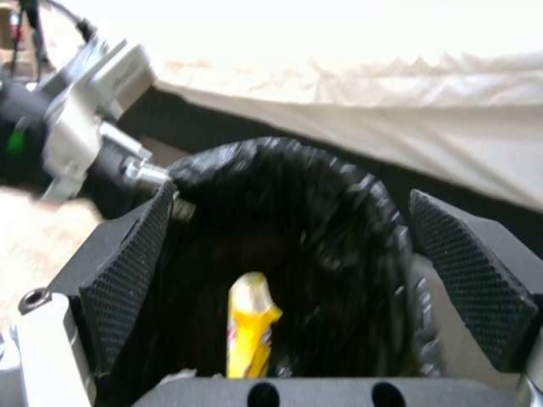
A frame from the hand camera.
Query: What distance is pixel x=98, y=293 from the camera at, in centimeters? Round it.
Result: 7 cm
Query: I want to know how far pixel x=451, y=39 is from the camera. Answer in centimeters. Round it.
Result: 39 cm
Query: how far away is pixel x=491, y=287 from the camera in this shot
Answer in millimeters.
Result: 77 mm
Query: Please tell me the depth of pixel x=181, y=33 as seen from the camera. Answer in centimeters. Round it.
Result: 62 cm
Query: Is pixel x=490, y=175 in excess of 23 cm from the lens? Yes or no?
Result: yes
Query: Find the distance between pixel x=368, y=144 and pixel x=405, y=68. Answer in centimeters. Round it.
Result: 12 cm
